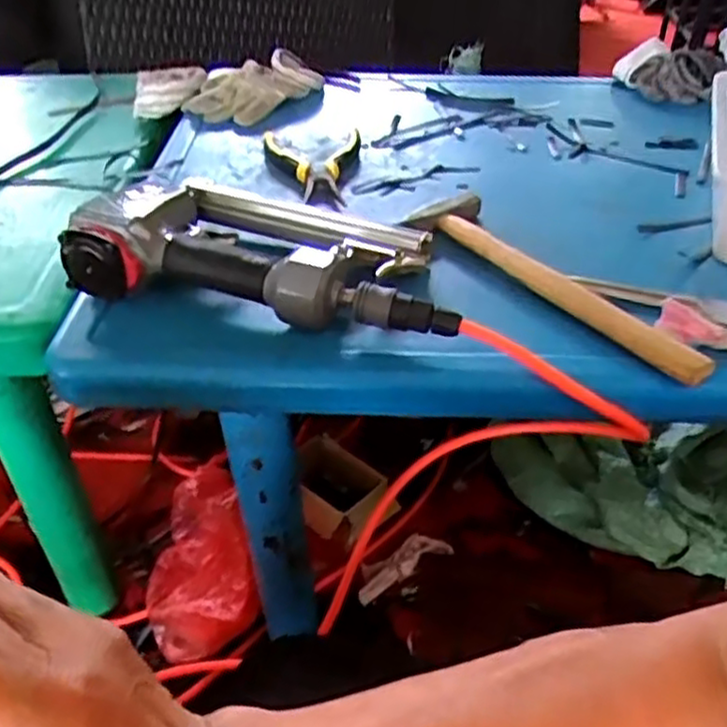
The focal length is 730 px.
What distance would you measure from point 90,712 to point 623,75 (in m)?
0.944

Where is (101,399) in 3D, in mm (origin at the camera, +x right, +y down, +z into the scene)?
(-179, 25, 501)

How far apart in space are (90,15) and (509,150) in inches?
36.54

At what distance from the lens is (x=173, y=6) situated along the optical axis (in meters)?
1.420

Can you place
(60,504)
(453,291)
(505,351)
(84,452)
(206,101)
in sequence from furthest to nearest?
(84,452) > (206,101) > (60,504) > (453,291) > (505,351)

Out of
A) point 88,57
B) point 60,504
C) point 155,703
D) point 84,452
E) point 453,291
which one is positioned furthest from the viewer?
point 88,57

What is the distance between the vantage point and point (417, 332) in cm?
50.1

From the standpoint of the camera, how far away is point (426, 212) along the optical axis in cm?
63.9

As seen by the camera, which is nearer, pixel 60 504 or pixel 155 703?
pixel 155 703

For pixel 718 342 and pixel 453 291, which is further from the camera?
pixel 453 291

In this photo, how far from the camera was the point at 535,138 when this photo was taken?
80.1 cm

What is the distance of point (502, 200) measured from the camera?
72.6 cm

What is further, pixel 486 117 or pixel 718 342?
pixel 486 117

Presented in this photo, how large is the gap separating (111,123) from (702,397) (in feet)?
2.344

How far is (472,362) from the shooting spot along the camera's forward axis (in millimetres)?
496

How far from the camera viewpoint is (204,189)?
2.040 feet

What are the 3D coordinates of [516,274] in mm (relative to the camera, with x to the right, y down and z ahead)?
(118, -68, 567)

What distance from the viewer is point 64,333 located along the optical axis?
0.521m

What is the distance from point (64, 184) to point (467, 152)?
41.6cm

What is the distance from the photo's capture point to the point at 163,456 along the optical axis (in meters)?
1.104

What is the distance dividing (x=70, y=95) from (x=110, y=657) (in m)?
0.917

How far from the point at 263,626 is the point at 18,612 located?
668 mm

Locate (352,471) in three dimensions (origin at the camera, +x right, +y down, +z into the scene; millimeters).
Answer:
(-15, 147, 1000)
